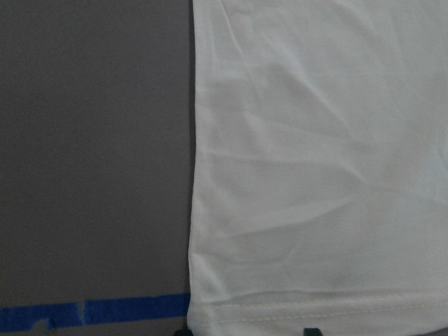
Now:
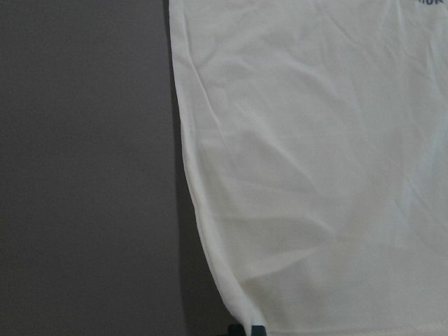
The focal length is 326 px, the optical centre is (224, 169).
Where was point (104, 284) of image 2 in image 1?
[109, 225]
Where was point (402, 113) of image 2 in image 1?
[446, 55]
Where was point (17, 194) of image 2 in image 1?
[12, 120]
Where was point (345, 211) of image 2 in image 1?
[381, 159]
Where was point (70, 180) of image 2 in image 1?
[73, 108]
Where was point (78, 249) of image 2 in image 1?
[81, 185]
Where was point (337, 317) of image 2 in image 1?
[369, 275]
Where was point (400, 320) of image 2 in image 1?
[439, 282]
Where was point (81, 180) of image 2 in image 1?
[85, 109]
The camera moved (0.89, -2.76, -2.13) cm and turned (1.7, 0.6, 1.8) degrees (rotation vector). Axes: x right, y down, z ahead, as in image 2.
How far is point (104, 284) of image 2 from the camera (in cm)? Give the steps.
In image 1: (109, 225)
Lens distortion: small
Corrected for the turn = (109, 225) rotated by (-1.7, -0.6, -1.8) degrees = (106, 239)
Shift in y = 239 - 284 = -45 px
Pixels from centre = 239 - 169 = 70 px
Depth = (focal length * move down - pixels from centre * move ahead) / shift = (326 * (-2.76) - 70 * (-2.13)) / (-45) = (-899.76 - (-149.1)) / (-45) = -750.66 / (-45) = 16.7 cm
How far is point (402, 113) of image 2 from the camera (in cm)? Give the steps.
In image 1: (446, 55)
Lens distortion: small
Corrected for the turn = (446, 55) rotated by (-1.7, -0.6, -1.8) degrees = (435, 60)
Shift in y = 60 - 113 = -53 px
Pixels from centre = 60 - 169 = -109 px
Depth = (focal length * move down - pixels from centre * move ahead) / shift = (326 * (-2.76) - (-109) * (-2.13)) / (-53) = (-899.76 - 232.17) / (-53) = -1131.93 / (-53) = 21.4 cm
